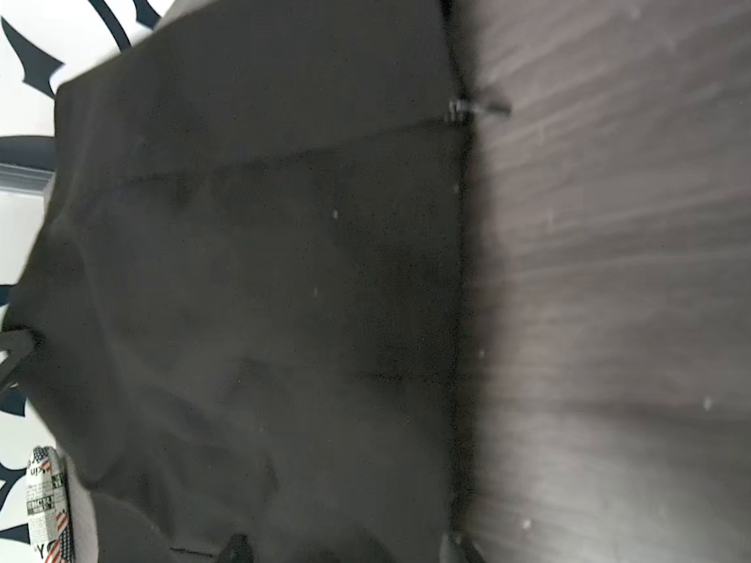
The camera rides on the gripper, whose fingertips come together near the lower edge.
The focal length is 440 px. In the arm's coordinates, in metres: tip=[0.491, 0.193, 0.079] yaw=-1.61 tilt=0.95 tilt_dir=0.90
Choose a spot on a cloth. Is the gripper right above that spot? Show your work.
Cloth: at (240, 287)
Spot straight below the gripper: (486, 486)
Offset right in the image ≈ -0.088 m
Offset up in the image ≈ 0.061 m
Image right, in the arm's axes = (cos(yaw), sin(yaw)) = (cos(-1.61), sin(-1.61)) = (-0.039, -0.999)
Image up, in the arm's axes = (-sin(yaw), cos(yaw)) = (0.999, -0.039)
Move = offset right × image right + offset up × image up = -0.088 × (-0.039, -0.999) + 0.061 × (0.999, -0.039) = (0.064, 0.086) m
New position = tip + move = (0.491, 0.193) + (0.064, 0.086) = (0.555, 0.279) m
Length of the move = √(0.064² + 0.086²) = 0.107 m
Lined up (within 0.02 m)? 0.107 ≥ 0.02, so no
